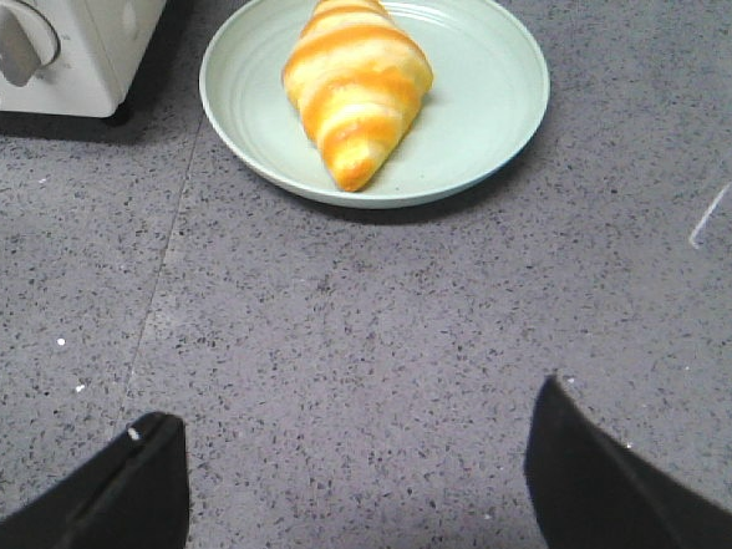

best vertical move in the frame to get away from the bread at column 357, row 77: down
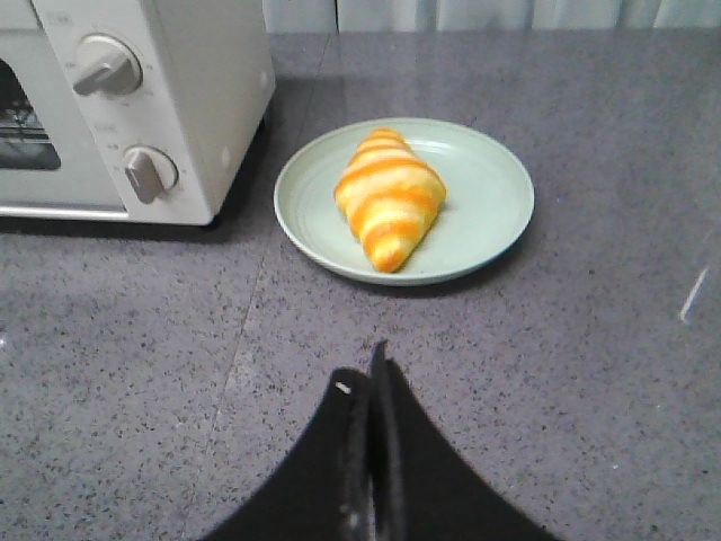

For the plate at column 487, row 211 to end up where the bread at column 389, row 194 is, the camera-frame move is 0.078 m left, 0.009 m up and 0.036 m back.
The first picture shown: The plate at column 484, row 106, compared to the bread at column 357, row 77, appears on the right side in the image.
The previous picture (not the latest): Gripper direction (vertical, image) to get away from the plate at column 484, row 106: down.
